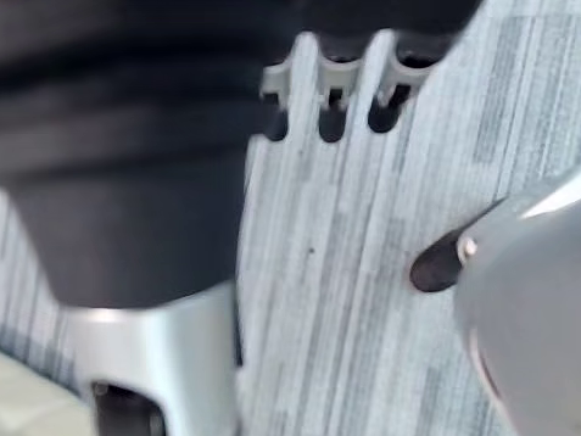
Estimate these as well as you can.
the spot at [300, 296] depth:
66.8 centimeters
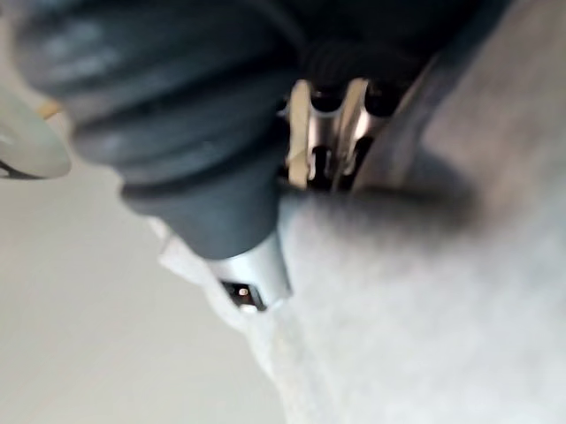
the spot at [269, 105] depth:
6.2 centimeters
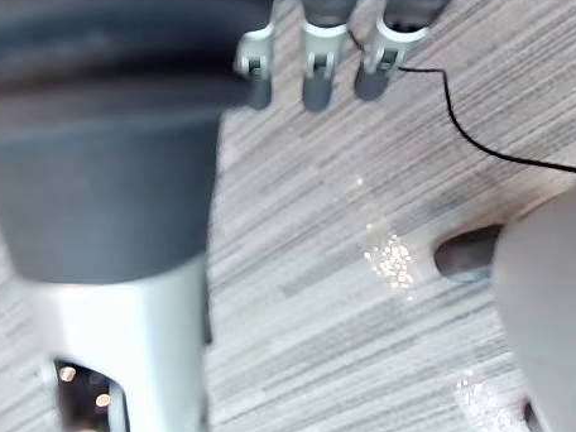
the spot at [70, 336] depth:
6.1 centimeters
